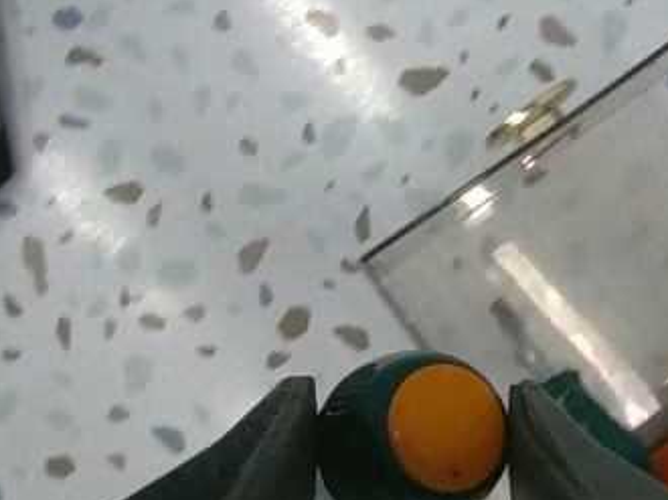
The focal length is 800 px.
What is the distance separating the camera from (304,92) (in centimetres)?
41.5

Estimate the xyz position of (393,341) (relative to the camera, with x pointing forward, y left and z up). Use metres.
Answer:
(0.402, -0.031, -0.046)

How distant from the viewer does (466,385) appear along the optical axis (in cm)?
13.3

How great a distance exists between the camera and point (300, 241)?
0.41 meters

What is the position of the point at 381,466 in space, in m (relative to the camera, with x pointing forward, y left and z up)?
(0.129, -0.008, -0.035)

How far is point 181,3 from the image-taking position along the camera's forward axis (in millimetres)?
427

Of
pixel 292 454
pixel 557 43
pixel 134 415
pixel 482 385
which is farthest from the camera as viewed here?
pixel 134 415

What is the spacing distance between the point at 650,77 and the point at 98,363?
0.31 m

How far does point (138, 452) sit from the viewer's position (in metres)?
0.42

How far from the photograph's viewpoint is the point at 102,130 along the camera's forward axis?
0.43 meters

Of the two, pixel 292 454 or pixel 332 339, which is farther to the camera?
pixel 332 339

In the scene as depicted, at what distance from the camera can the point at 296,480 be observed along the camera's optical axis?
113mm

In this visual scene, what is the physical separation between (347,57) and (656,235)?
180mm

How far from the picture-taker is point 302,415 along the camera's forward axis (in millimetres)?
124

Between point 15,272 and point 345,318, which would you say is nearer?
point 345,318

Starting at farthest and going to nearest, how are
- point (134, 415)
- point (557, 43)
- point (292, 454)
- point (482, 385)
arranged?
point (134, 415) > point (557, 43) > point (482, 385) > point (292, 454)

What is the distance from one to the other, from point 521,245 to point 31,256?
0.832ft

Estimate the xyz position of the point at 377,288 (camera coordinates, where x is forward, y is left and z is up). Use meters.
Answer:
(0.404, -0.023, -0.020)

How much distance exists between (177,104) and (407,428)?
327mm

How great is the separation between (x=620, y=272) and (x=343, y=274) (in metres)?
0.14

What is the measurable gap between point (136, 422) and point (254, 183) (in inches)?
5.42

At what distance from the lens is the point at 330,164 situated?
1.348 feet

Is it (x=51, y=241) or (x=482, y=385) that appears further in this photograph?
(x=51, y=241)
